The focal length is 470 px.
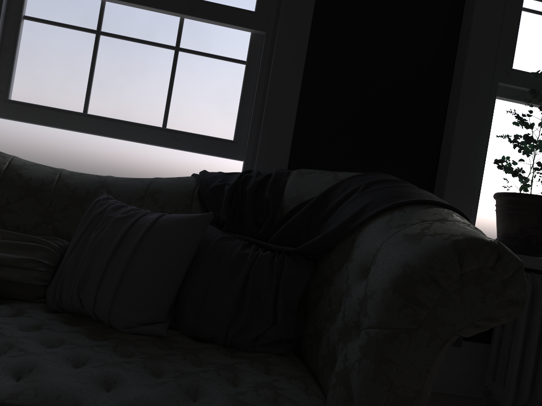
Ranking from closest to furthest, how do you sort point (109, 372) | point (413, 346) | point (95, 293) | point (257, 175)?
point (413, 346)
point (109, 372)
point (95, 293)
point (257, 175)

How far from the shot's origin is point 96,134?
2.55 metres

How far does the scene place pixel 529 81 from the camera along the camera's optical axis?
2810 mm

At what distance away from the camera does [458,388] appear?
2.86 meters

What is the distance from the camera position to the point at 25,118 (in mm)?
2498

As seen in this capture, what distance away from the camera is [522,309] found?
1135 mm

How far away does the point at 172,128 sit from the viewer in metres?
2.63

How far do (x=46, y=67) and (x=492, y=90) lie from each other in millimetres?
2534

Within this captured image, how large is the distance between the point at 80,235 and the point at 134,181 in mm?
443

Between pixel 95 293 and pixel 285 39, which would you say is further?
pixel 285 39

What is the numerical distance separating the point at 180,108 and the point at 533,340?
2319 mm

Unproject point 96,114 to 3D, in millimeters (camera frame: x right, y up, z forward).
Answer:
(-955, 534, 2570)

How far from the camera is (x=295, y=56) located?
2.59 metres

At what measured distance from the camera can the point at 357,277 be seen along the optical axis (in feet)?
4.54

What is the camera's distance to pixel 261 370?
1.43m

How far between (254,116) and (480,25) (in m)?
1.43

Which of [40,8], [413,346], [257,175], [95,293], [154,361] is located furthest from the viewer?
[40,8]

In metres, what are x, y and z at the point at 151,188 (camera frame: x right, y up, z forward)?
(-0.52, 0.10, 2.04)

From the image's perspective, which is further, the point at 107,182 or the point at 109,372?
the point at 107,182

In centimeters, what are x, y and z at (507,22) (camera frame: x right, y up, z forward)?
(141, 113, 278)

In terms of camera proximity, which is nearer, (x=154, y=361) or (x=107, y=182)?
(x=154, y=361)

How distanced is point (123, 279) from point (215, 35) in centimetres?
164

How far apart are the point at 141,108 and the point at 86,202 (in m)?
0.83
